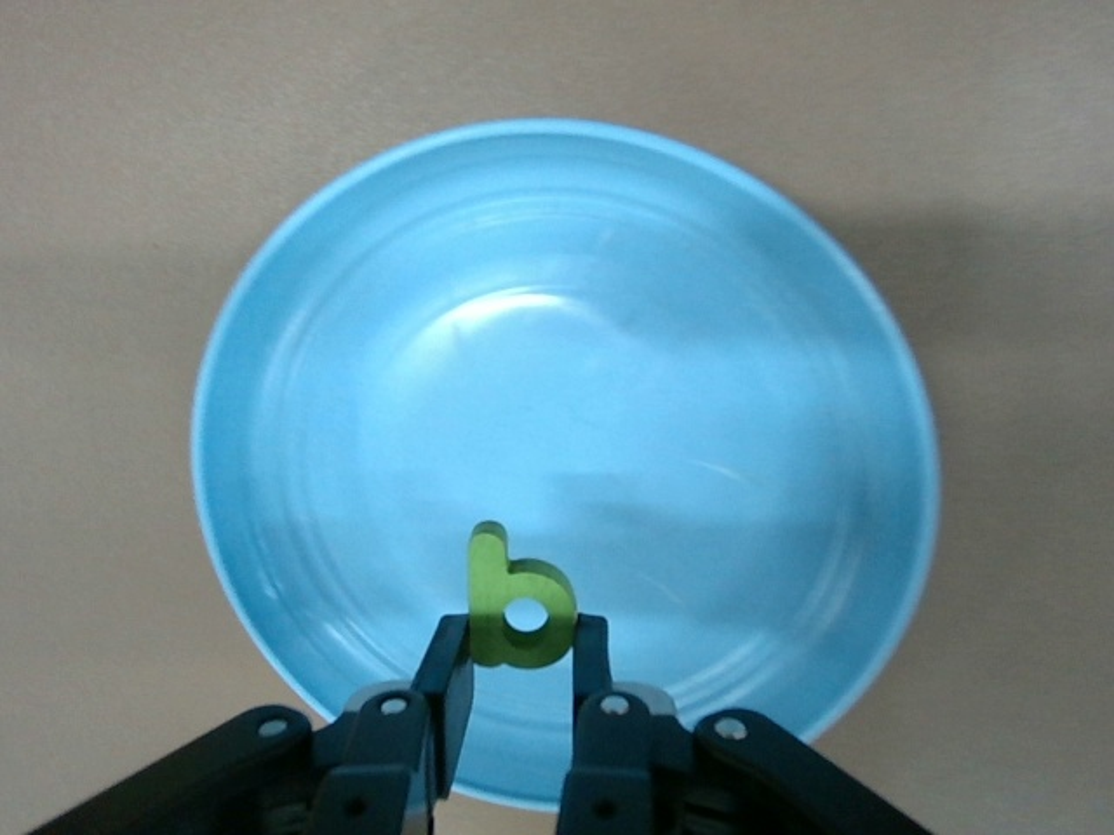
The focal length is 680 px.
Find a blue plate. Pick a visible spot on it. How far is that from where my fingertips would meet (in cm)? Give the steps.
Where the fingertips would meet: at (520, 679), depth: about 16.4 cm
Blue plate: at (314, 348), depth: about 19.2 cm
Forward = object depth - fingertip depth = 19.2 - 16.4 = 2.8 cm
Right of the fingertips: about -6.0 cm
Down from the fingertips: about -8.4 cm
Total distance = sqrt(forward^2 + right^2 + down^2) = sqrt(2.8^2 + (-6.0)^2 + (-8.4)^2) = 10.7 cm
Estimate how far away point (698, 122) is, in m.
0.17
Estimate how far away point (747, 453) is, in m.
0.19
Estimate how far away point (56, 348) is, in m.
0.21
